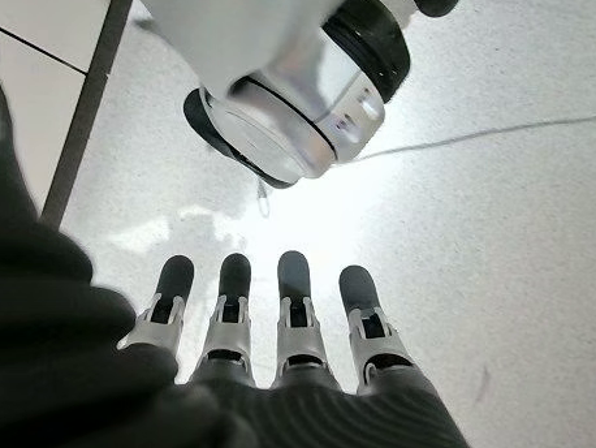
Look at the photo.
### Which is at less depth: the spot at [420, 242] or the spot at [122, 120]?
The spot at [122, 120]

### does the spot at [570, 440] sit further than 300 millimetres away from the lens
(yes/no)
Yes

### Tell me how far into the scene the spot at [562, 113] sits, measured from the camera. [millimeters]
591 millimetres

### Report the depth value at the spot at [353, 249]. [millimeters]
587 millimetres

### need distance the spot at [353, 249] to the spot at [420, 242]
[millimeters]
92 millimetres

